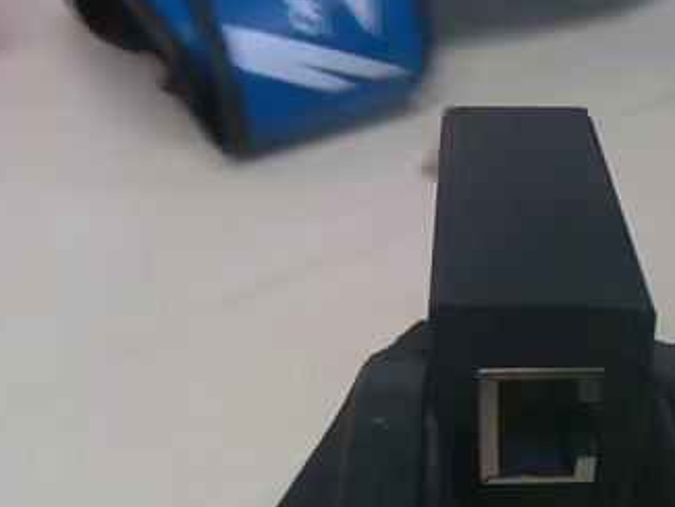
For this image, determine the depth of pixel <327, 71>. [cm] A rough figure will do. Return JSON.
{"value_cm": 27}

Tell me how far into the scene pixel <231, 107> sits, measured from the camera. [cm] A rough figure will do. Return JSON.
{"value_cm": 27}

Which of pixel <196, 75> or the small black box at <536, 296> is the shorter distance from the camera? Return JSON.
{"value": "small black box at <536, 296>"}

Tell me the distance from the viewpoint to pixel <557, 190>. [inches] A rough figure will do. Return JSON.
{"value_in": 3}

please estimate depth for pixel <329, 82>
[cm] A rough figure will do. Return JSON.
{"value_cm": 27}

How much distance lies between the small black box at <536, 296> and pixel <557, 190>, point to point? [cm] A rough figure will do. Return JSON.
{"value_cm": 2}

